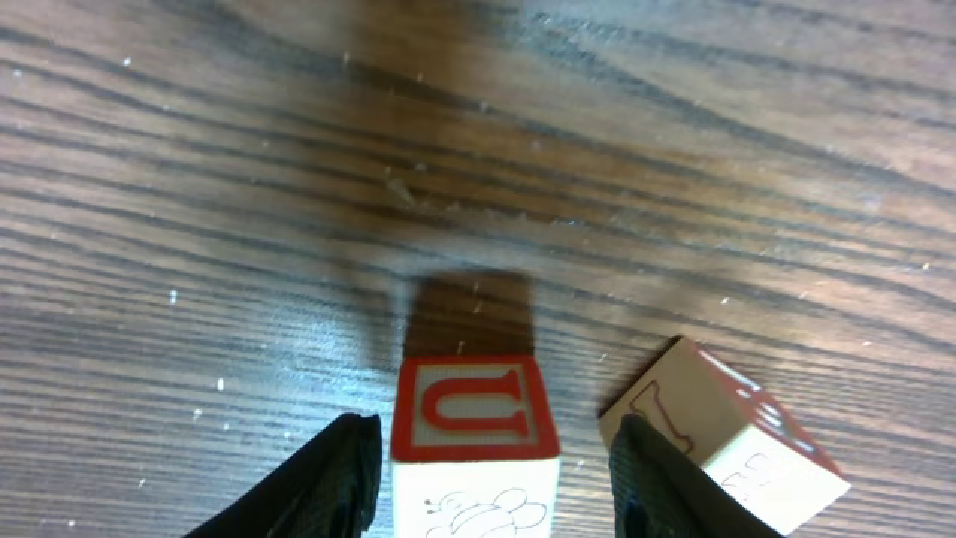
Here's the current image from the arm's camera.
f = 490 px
1. Check the distance from my fingertips to the cube seen at (475, 453).
0.4in
